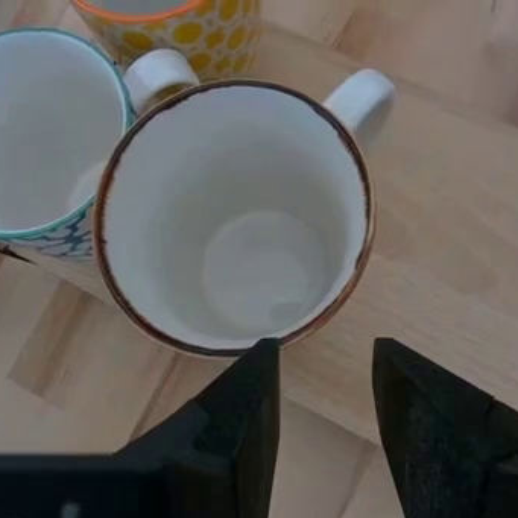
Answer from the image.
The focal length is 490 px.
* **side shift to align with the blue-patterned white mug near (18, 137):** 13.5 cm left
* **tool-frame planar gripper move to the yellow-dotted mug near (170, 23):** 5.6 cm left, 8.4 cm up
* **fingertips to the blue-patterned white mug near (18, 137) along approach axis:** 13.7 cm
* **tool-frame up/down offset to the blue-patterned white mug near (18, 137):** 4.0 cm up
